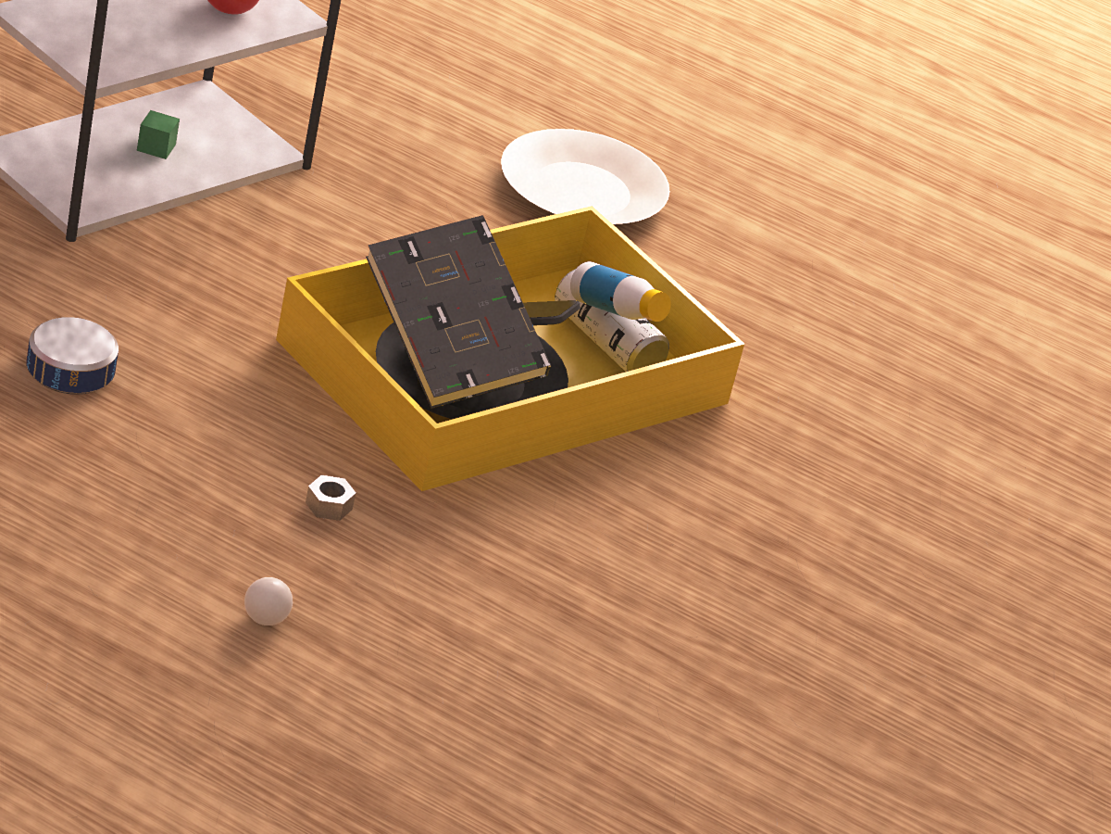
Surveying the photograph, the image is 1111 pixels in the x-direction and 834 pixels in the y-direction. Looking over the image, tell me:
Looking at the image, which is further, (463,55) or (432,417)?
(463,55)

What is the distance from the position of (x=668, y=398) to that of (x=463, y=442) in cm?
25.7

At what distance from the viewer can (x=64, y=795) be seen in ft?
9.221

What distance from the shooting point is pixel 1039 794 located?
3054 millimetres

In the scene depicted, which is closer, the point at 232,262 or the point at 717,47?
the point at 232,262

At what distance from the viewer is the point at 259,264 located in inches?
137.34

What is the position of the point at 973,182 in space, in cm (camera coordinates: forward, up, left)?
(390.5, 26.8, -47.8)

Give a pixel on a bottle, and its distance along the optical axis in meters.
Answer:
(618, 293), 3.383 meters

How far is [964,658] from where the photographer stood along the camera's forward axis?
10.471 feet

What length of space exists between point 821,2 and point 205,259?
1.042m

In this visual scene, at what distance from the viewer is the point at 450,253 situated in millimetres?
3337

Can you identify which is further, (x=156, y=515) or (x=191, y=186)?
(x=191, y=186)

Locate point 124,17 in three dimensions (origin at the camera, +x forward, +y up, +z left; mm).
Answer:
(3484, 407, 439)

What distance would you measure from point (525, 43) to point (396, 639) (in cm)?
111.1

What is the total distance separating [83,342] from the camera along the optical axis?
3.262 m

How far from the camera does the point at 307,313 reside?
332.9 cm

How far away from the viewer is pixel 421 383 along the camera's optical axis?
3.285 m

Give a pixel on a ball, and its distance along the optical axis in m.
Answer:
(268,600), 3.006 m

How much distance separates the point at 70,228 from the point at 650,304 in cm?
59.4
